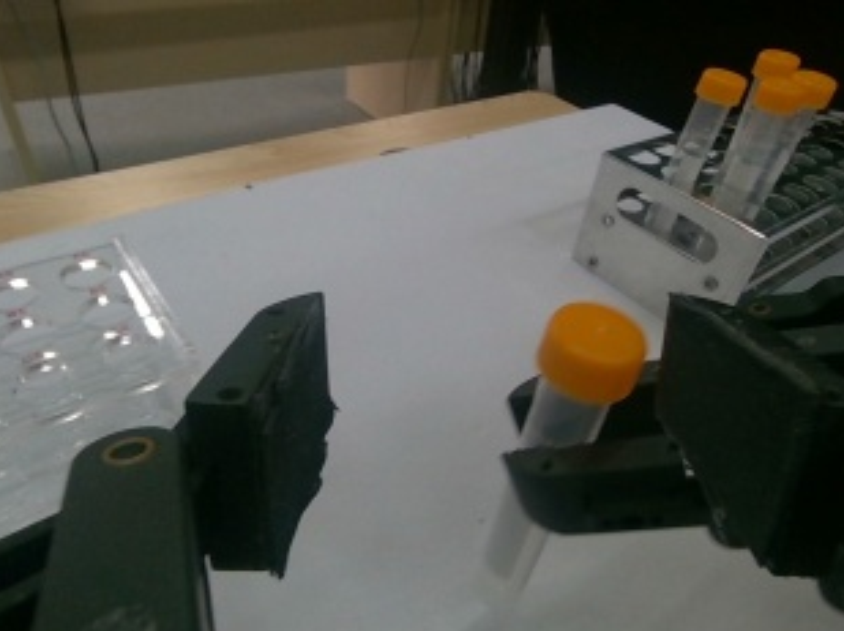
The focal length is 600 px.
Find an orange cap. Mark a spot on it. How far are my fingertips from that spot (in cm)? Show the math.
Where the fingertips would meet: pixel (486, 338), depth ≈ 11.2 cm
Orange cap: pixel (594, 348), depth ≈ 12.0 cm
Ahead = object depth − fingertip depth = 12.0 − 11.2 = 0.8 cm
Right of the fingertips ≈ 2.3 cm
Down from the fingertips ≈ 0.2 cm
Straight-line distance = √(ahead² + right² + down²) = √(0.8² + 2.3² + 0.2²) = 2.4 cm
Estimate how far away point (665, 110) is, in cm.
122.2
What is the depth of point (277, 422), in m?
0.074
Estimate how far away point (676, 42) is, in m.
1.143
